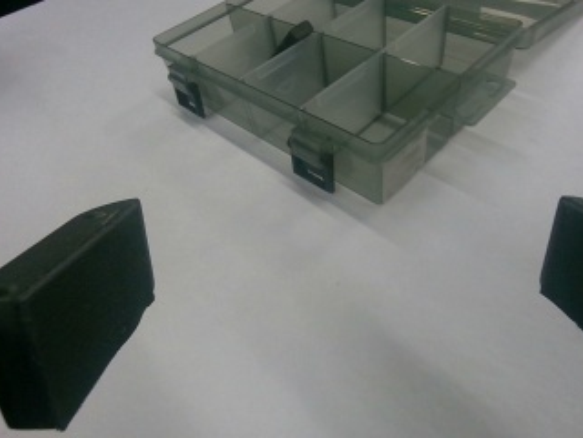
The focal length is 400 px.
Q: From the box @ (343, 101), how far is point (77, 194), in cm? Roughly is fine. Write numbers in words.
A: Seventeen centimetres.
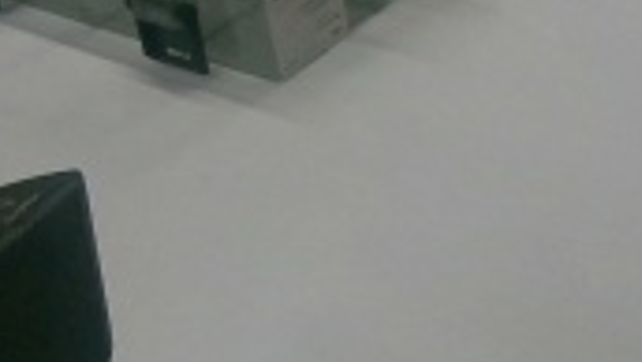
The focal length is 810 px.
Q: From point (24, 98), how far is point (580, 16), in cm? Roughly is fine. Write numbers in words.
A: Nineteen centimetres.
